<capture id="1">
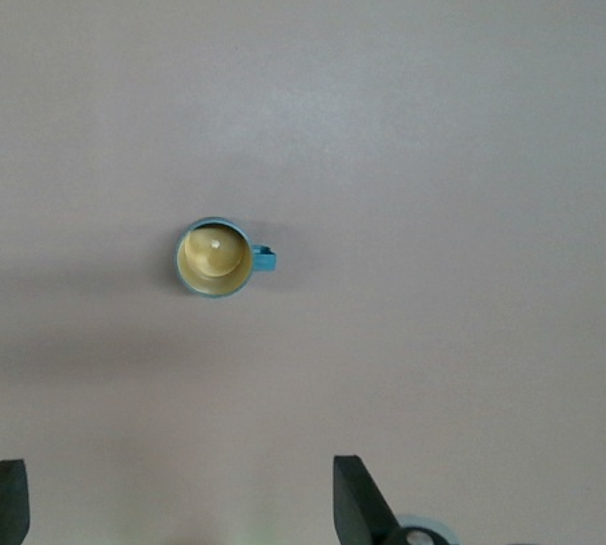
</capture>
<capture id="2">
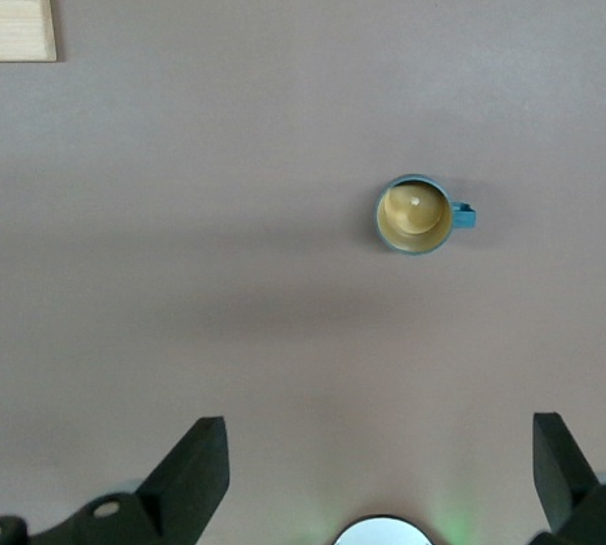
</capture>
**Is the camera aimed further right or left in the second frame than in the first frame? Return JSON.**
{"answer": "left"}

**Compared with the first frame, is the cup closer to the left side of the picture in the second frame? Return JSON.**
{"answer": "no"}

